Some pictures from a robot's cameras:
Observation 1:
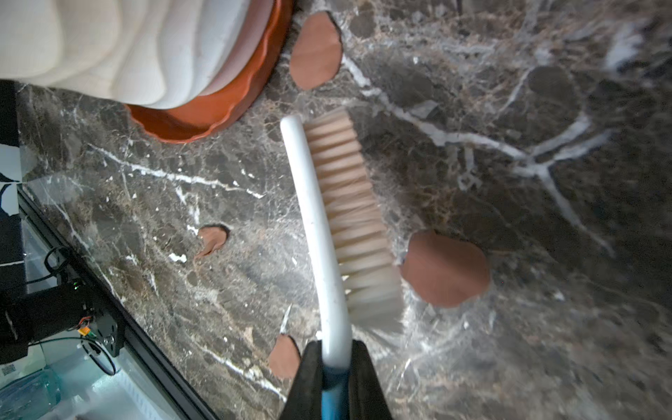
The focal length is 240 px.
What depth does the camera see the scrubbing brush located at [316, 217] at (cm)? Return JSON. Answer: {"value_cm": 8.5}
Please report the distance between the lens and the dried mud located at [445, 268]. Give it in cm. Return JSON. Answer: {"value_cm": 13.5}
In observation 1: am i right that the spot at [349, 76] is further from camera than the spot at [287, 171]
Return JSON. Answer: {"value": false}
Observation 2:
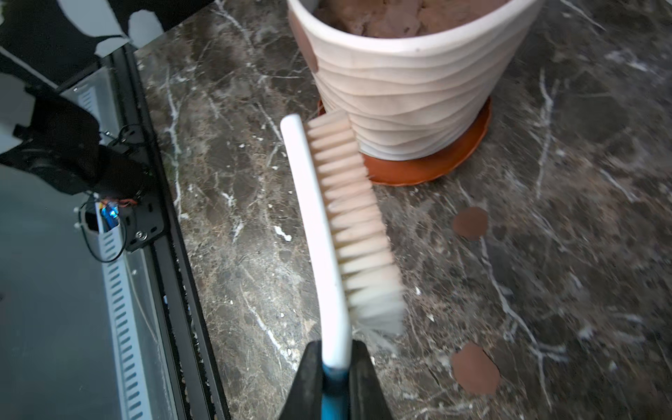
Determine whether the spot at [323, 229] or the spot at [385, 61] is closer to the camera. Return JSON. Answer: {"value": "spot at [323, 229]"}
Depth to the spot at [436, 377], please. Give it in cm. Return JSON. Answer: {"value_cm": 24.7}
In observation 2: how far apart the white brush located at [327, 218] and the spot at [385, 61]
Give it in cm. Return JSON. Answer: {"value_cm": 11.5}
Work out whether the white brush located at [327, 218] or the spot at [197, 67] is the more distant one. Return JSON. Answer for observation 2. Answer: {"value": "spot at [197, 67]"}
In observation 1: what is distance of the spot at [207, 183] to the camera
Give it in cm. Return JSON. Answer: {"value_cm": 21.5}
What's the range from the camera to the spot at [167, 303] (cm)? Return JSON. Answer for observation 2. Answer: {"value_cm": 33.0}
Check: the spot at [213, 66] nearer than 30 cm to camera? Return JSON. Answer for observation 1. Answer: {"value": true}
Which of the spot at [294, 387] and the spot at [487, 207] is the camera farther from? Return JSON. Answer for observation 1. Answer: {"value": "spot at [487, 207]"}
